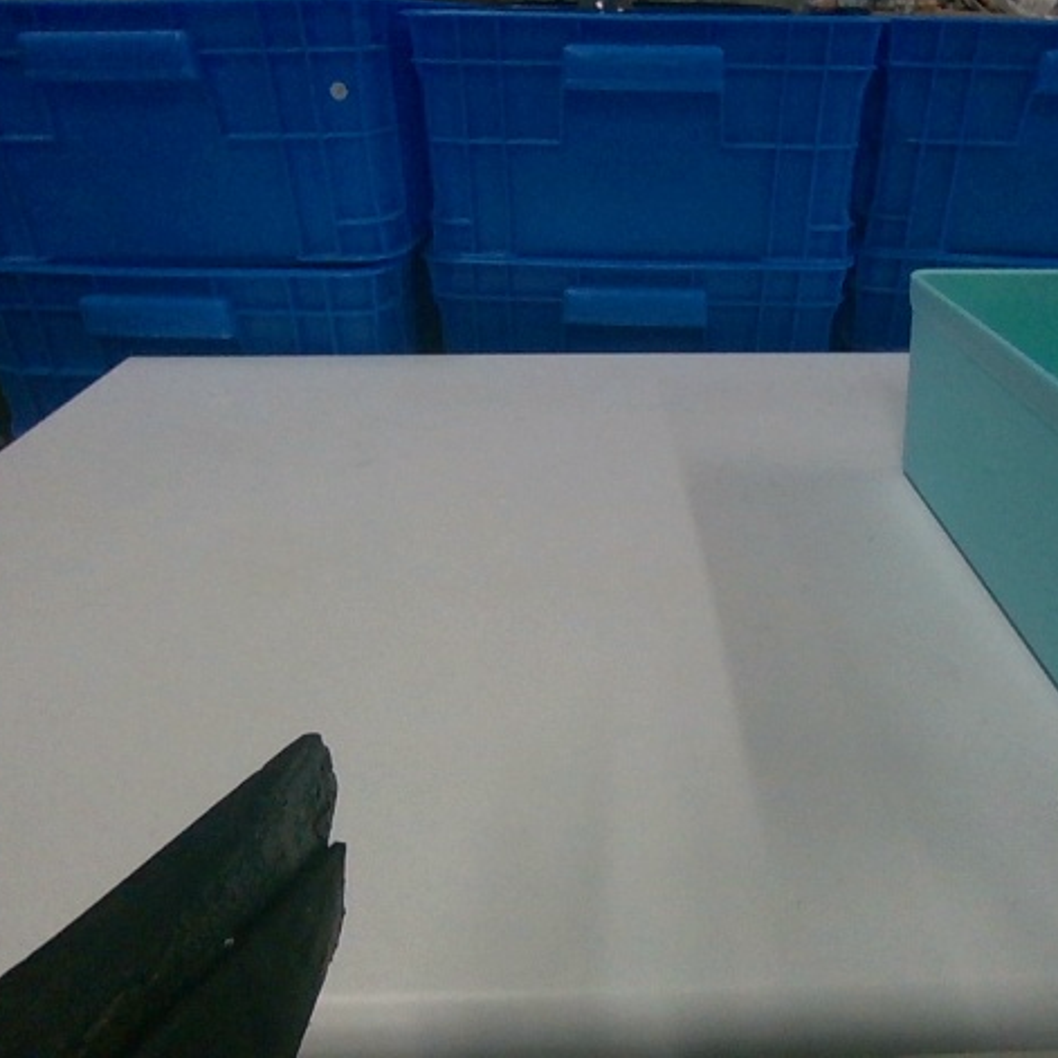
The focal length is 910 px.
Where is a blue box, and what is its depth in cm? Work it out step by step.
Pixel: (591, 135)
Edges: (430, 135), (859, 135)
Size in the image = 859 - 430 = 429 px
True size ≈ 28.6 cm
Distance = focal length × true size / size in the image = 910 × 28.6 / 429 = 60.7 cm
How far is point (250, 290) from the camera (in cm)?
61.0
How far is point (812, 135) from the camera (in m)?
0.601
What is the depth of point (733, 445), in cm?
50.5
